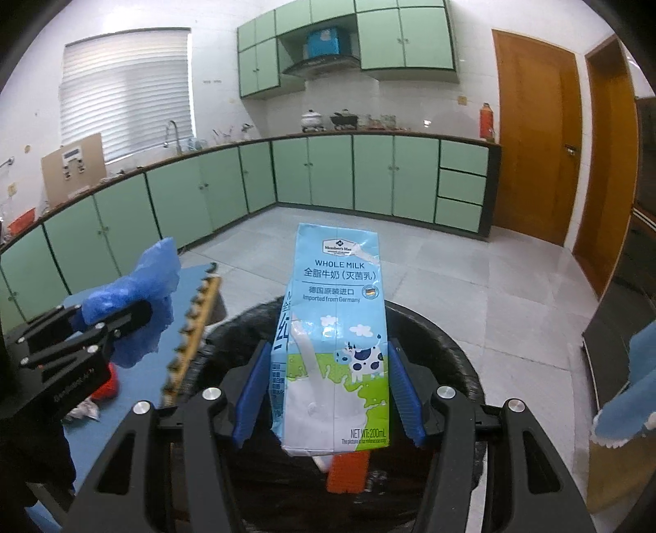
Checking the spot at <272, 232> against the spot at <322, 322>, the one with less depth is the spot at <322, 322>.
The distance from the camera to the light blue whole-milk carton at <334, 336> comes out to 0.11 meters.
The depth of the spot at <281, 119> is 2.63 meters.
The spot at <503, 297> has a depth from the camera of 1.14 meters.
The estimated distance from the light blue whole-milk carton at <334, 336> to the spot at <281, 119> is 3.27 meters.
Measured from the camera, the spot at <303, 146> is 2.13 meters away.
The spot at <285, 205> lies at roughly 2.63 meters from the camera.
